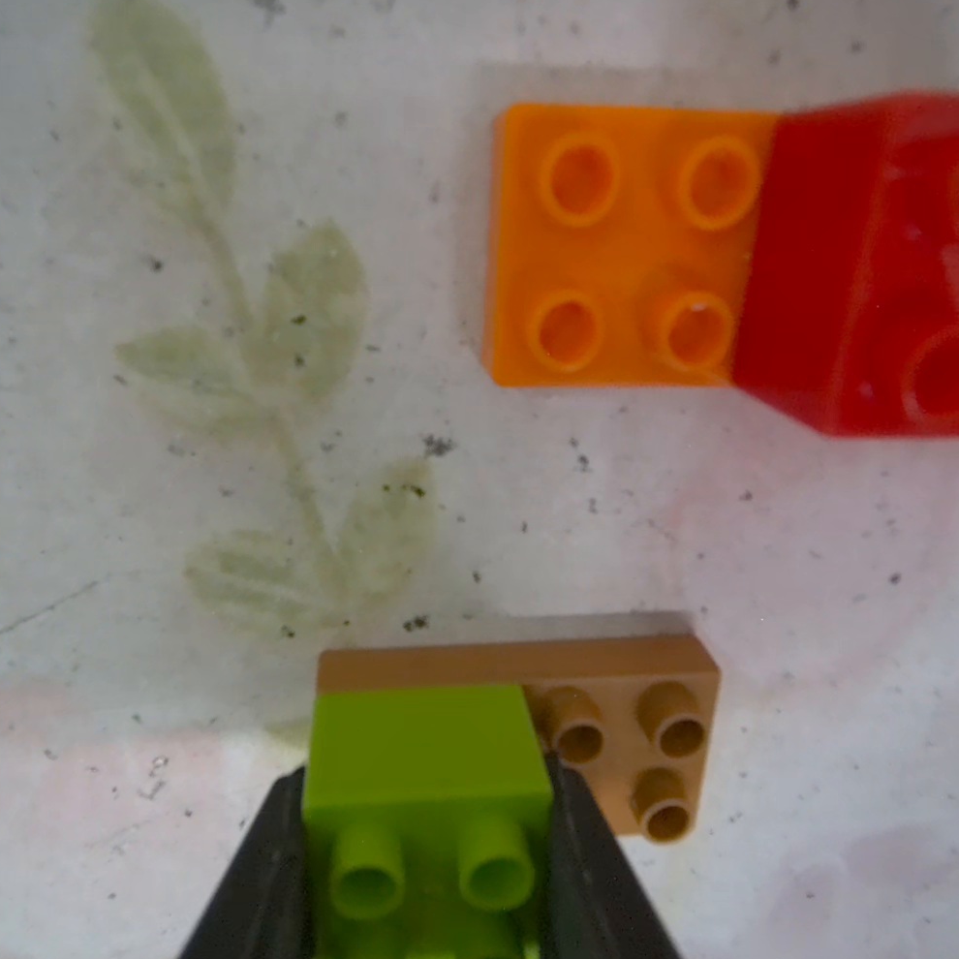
Query: Find the true width of the orange lego at x=625, y=191.
Result: 3.2 cm
Query: What's the depth to the orange lego at x=625, y=191?
Result: 7.7 cm
Query: Looking at this photo, is the brown lego at x=619, y=696 or the green square lego at x=425, y=809 farther from where the picture was taken?
Result: the brown lego
